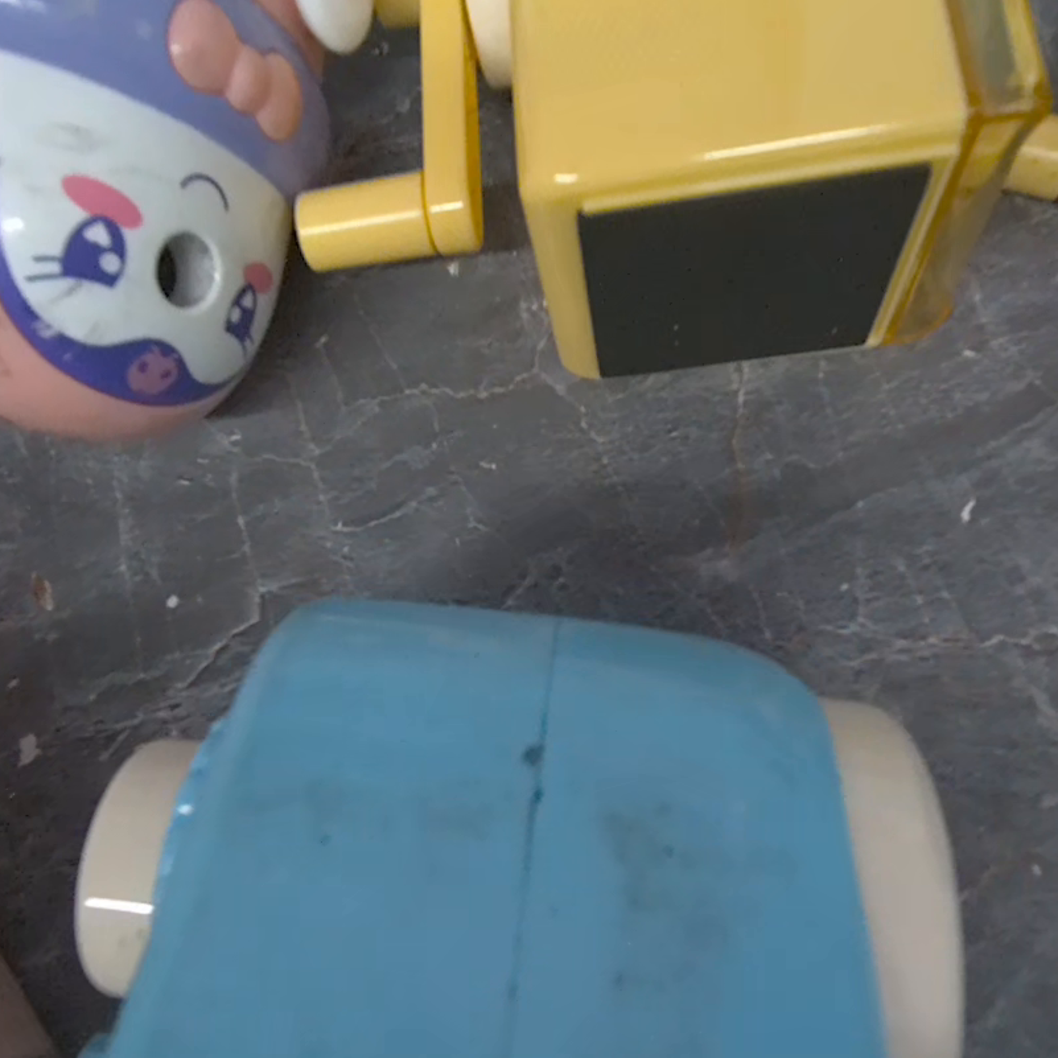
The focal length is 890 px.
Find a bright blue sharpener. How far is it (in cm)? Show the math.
Position in the image: (494, 997)
Opposite edges: (122, 1007), (880, 1007)
Size in pixels = 880 - 122 = 758 px
Physical size ~ 5.4 cm
Depth = focal length * physical size / size in pixels = 890 * 5.4 / 758 = 6.3 cm
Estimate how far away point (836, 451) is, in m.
0.140
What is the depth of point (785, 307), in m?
0.128
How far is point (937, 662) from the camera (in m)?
0.130
